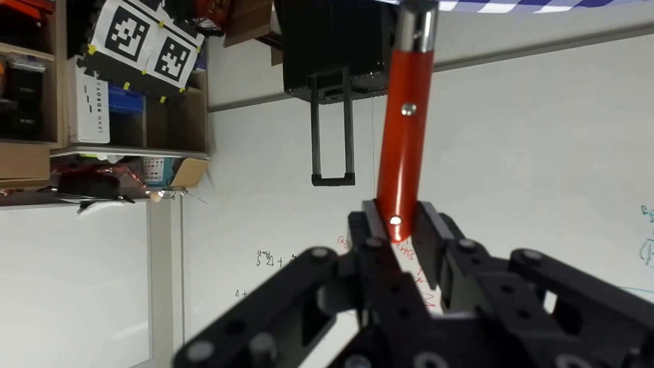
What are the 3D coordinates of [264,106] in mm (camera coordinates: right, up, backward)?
(-293, 369, -1775)

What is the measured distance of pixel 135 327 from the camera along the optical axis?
2.00 m

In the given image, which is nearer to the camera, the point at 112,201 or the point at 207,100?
the point at 112,201

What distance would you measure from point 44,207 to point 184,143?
68.0 centimetres

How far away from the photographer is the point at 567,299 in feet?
0.35

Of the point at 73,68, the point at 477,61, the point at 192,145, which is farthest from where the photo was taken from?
the point at 192,145

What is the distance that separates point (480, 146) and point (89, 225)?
1771 mm

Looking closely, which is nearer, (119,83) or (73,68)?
(73,68)

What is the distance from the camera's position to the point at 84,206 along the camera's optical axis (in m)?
1.73

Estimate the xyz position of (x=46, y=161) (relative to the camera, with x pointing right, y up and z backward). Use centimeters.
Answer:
(-103.0, 8.2, -138.1)

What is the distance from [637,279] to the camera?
1039mm

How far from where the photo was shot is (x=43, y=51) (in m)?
1.37

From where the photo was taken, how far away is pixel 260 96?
1.79 m

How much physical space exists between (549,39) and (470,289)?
50.95 inches

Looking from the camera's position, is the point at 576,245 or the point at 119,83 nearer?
the point at 576,245

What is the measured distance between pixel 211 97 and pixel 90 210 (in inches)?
31.61

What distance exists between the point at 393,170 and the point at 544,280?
0.216 feet

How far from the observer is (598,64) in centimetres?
107.0

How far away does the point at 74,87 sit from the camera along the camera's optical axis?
142.5 centimetres

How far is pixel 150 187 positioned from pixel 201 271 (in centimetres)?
55.3

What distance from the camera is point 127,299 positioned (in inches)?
77.60

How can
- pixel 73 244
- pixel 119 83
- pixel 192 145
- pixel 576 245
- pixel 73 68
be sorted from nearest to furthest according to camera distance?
pixel 576 245
pixel 73 68
pixel 119 83
pixel 73 244
pixel 192 145

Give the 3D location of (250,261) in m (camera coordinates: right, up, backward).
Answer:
(-0.377, -0.384, -1.856)
